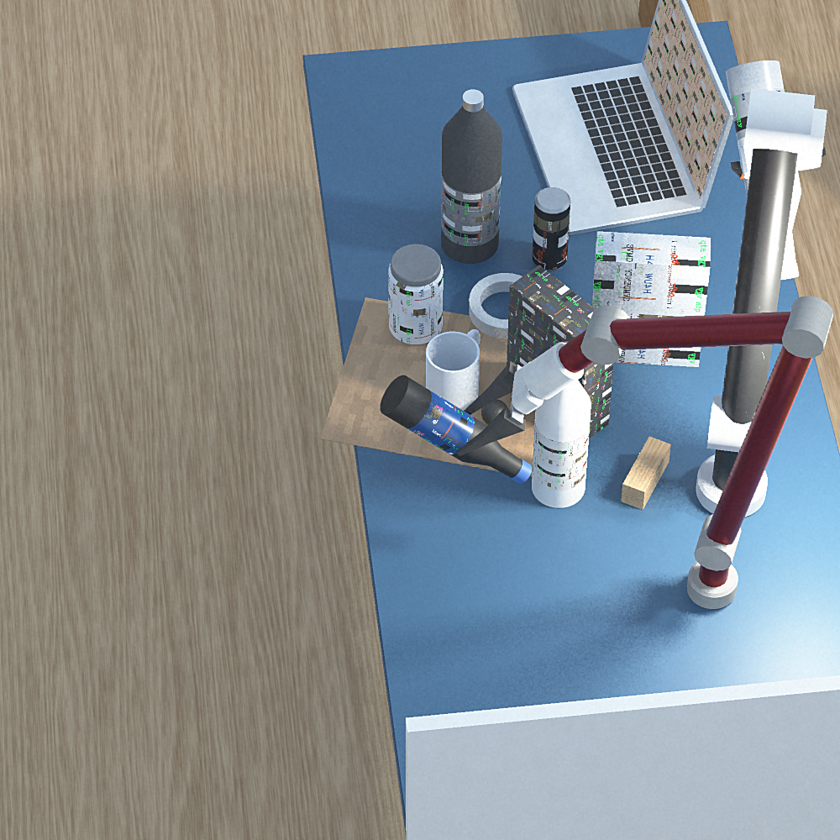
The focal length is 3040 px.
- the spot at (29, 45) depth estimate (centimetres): 607
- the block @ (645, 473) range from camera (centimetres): 429
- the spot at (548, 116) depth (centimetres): 477
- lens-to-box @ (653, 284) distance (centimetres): 433
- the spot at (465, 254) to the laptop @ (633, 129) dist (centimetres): 38
